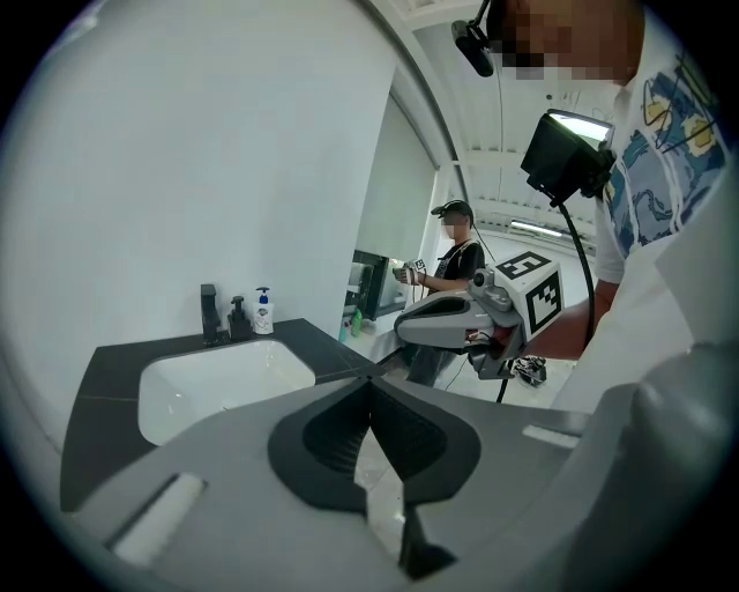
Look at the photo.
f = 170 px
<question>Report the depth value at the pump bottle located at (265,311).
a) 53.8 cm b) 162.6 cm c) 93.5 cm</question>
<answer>a</answer>
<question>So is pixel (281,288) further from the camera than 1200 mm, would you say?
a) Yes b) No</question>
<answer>b</answer>
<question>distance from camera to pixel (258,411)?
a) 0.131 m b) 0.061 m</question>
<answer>b</answer>
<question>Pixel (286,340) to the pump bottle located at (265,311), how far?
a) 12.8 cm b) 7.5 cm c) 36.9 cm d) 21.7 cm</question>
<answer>a</answer>
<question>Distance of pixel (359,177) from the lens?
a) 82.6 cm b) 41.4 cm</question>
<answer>a</answer>
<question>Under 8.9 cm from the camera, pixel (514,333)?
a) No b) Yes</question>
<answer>a</answer>
